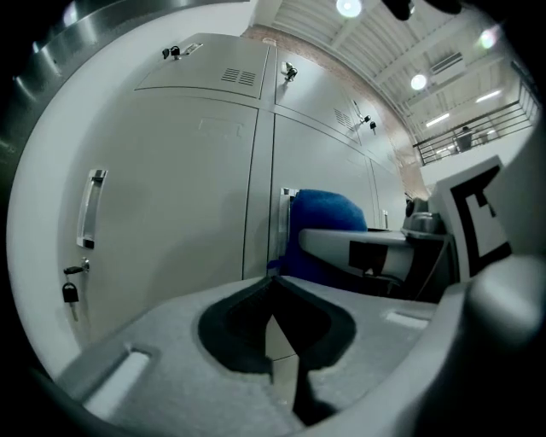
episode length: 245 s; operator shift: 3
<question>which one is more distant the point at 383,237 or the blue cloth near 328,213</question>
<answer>blue cloth near 328,213</answer>
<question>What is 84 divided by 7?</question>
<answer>84 divided by 7 is 12.</answer>
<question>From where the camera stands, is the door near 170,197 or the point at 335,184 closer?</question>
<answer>door near 170,197</answer>
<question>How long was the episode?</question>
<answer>The episode was 245 seconds long.</answer>
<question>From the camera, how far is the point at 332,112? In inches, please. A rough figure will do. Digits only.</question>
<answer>11</answer>
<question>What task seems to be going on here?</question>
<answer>The gripper seems to be facing the closed cabinets, perhaps to open one, though the exact task isn't clear.</answer>
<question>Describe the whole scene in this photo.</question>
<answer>A wide, curved view shows a bank of pale grey metal cabinets with handles, locks and hanging keys. Parts of a white and black gripper or robot fill the foreground, with something blue in front of the cabinets. Behind are a white ceiling with bright lights and a railing on an upper level.</answer>
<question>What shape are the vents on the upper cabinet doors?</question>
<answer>Narrow, parallel slots</answer>
